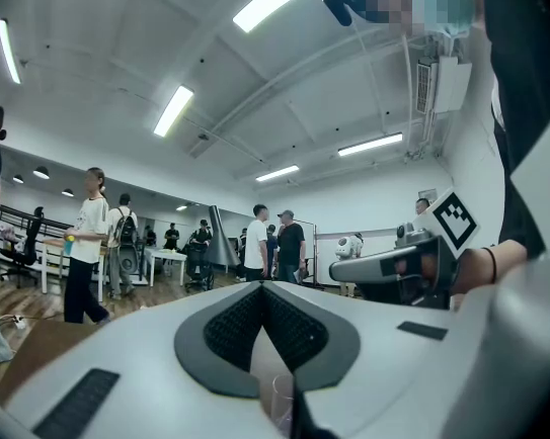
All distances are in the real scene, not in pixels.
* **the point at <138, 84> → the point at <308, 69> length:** 2.95 m
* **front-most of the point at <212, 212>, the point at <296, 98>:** the point at <212, 212>
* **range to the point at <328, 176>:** 4.22 m
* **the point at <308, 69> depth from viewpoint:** 1.67 m
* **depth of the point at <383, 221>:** 3.38 m
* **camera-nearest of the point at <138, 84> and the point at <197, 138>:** the point at <138, 84>
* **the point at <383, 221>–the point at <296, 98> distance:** 3.30 m
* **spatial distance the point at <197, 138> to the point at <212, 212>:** 3.45 m
